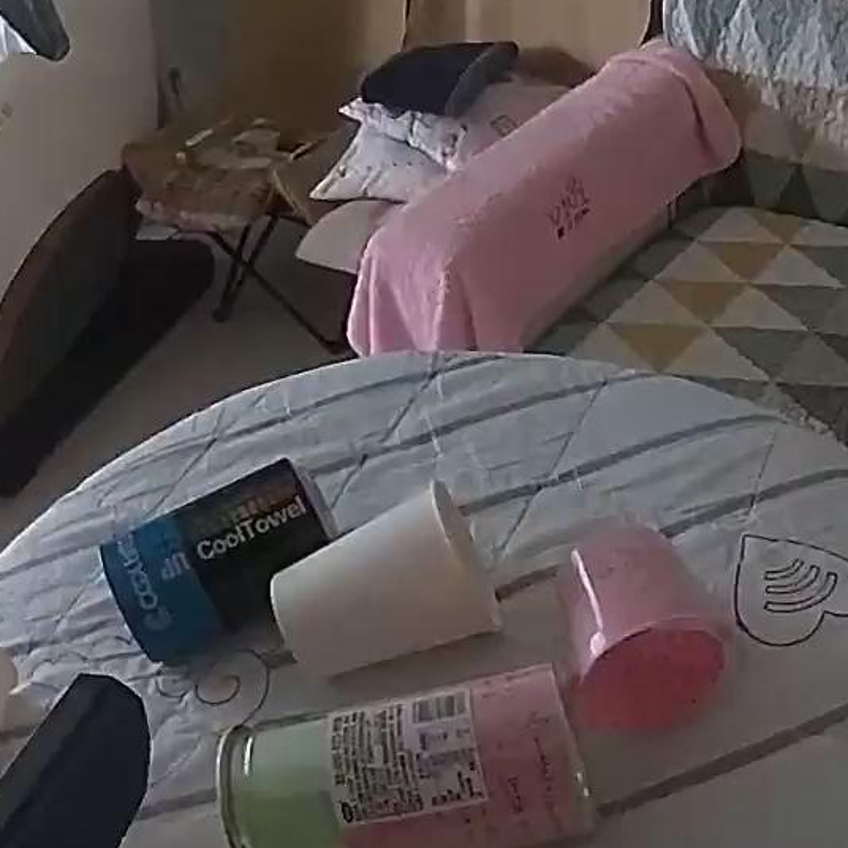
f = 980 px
To tow the blue CoolTowel can at (212, 559) further from the centre of the photo, which side of it should the rope be tied to, right or left?
=> Left
Someone meant to say 'the left one' of the green-and-pink can at (408, 774) and the blue CoolTowel can at (212, 559), as the camera sees them, but said 'the right one' by mistake. Which did they intend, the blue CoolTowel can at (212, 559) or the green-and-pink can at (408, 774)?
=> The blue CoolTowel can
If this picture were rotated 180 degrees, would the pink cup at (644, 628) end up to the left or right of the green-and-pink can at (408, 774)?
=> Left
